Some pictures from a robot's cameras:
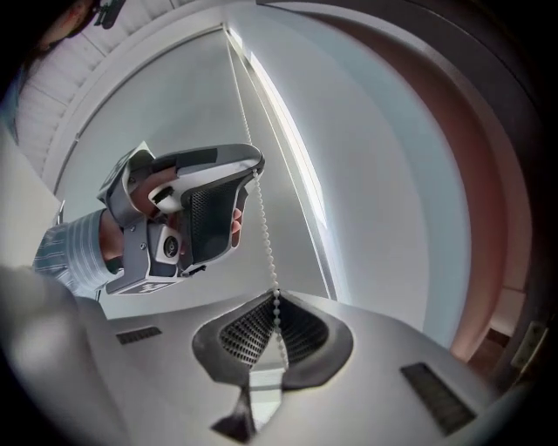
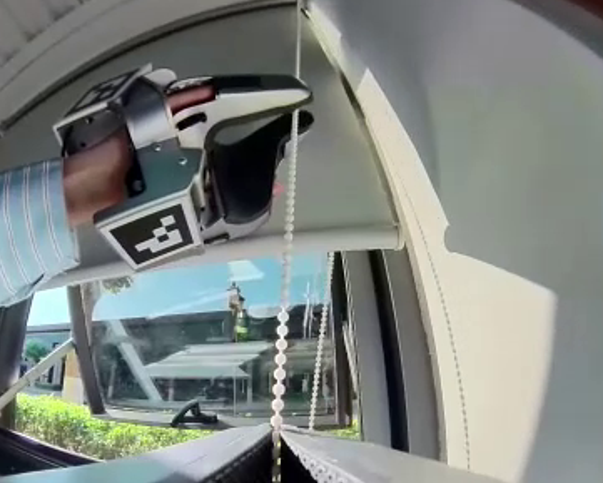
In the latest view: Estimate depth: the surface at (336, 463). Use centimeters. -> 5.9 cm
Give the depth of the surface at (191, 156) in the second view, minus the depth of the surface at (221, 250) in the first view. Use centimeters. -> 2.1 cm
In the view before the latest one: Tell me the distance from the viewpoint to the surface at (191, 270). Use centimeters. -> 11.7 cm
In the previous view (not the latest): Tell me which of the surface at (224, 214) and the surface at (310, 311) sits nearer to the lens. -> the surface at (310, 311)
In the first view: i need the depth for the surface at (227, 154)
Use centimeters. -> 9.5 cm
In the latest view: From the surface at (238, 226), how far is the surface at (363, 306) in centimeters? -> 18.3 cm
